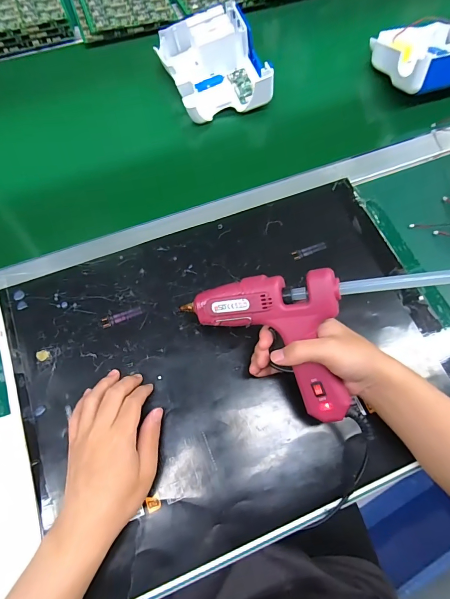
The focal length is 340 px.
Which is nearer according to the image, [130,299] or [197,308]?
[197,308]

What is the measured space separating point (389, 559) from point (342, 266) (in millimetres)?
743

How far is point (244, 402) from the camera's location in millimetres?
372

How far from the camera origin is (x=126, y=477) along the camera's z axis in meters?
0.29

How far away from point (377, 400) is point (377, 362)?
0.05 meters

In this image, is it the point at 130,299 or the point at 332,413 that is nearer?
the point at 332,413

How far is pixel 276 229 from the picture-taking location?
457 mm

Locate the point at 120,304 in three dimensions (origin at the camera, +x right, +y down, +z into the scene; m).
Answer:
(-0.128, 0.007, 0.406)

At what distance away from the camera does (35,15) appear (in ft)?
1.85

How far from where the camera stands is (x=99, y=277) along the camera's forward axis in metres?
0.42

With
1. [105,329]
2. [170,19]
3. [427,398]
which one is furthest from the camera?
[170,19]

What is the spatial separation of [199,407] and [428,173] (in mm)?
465

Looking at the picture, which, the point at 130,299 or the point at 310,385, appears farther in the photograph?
the point at 130,299

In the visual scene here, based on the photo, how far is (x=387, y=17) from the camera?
0.89 m

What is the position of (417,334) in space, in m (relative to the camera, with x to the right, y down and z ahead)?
(0.232, 0.043, 0.410)

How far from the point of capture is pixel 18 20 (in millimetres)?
556

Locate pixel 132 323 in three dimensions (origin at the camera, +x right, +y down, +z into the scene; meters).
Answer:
(-0.111, 0.030, 0.400)

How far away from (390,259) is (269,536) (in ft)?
1.17

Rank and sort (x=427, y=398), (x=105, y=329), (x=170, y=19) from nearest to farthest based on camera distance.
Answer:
(x=427, y=398), (x=105, y=329), (x=170, y=19)

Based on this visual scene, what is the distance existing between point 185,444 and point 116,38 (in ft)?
2.22

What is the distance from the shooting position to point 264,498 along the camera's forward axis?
0.34 meters

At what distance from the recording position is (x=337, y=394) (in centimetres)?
32.3

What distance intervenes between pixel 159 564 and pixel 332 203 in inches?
18.47
